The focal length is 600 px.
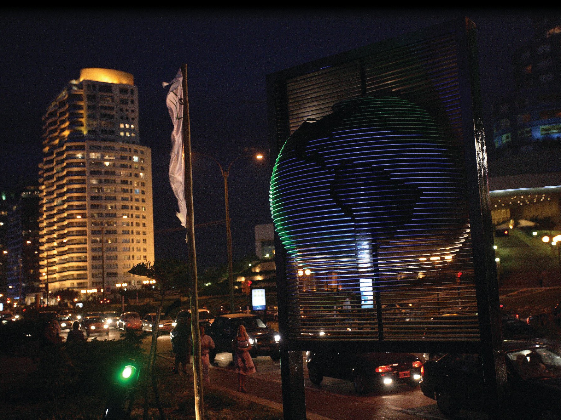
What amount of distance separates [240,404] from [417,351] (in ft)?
25.0

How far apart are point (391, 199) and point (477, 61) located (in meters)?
1.36

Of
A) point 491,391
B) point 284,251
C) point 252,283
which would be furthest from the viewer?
point 252,283

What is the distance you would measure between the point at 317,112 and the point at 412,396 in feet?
31.2

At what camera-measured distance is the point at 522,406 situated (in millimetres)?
9253

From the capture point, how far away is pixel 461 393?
10.8 m

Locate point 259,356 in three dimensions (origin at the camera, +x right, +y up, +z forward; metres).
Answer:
(-0.78, -5.34, 21.97)

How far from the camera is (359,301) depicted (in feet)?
16.7

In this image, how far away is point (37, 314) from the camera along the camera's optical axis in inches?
1421

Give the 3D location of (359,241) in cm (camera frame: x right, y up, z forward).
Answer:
(64, -26, 493)

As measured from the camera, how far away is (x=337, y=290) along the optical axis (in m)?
5.25

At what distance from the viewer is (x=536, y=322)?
21608 millimetres

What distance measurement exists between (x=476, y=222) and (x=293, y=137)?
1.74m

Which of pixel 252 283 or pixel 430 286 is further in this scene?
pixel 252 283

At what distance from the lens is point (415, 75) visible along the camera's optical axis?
515 cm

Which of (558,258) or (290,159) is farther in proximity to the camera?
(558,258)

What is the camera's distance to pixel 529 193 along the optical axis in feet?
224

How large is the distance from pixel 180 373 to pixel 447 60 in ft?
40.1

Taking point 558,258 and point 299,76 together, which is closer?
point 299,76

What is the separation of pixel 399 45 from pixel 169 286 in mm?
7283

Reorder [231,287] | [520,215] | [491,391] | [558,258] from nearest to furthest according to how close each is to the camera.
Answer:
[491,391]
[231,287]
[558,258]
[520,215]

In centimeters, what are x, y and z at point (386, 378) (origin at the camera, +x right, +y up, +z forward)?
(237, -376, 1345)

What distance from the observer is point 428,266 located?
16.0 feet
